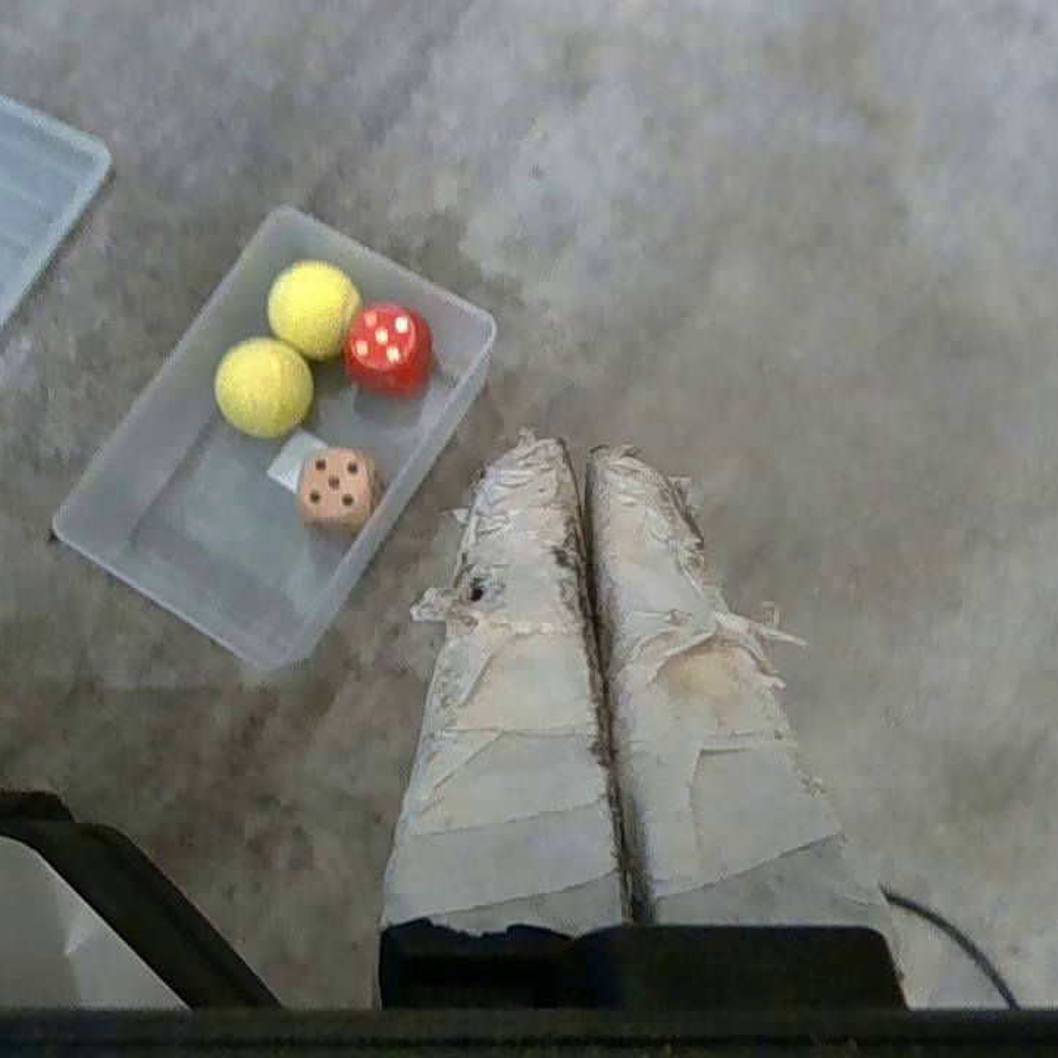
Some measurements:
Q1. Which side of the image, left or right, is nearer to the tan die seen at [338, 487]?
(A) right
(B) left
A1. (B) left

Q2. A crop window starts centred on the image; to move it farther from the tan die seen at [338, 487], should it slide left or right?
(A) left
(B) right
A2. (B) right

